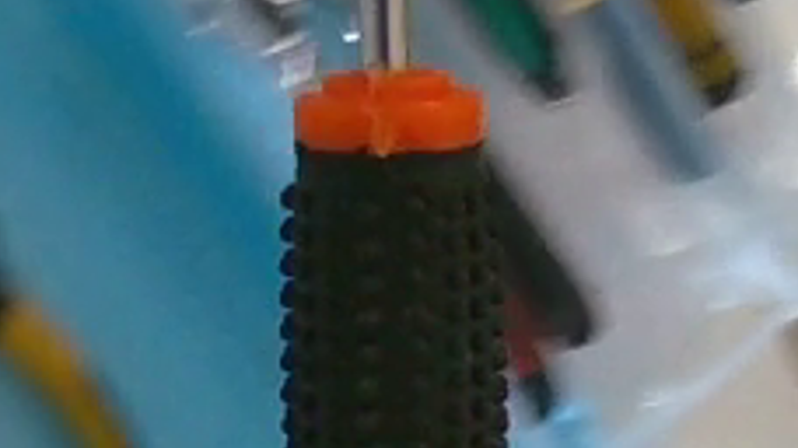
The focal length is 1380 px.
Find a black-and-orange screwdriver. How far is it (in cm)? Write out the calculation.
Pixel: (390, 446)
Endpoints: (299, 145), (481, 145)
Size in pixels = 481 - 299 = 182 px
Actual size ≈ 1.1 cm
Depth = focal length * actual size / size in pixels = 1380 * 1.1 / 182 = 8.3 cm
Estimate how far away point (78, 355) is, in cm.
32.2
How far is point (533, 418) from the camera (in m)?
0.32
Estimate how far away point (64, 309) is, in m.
0.34
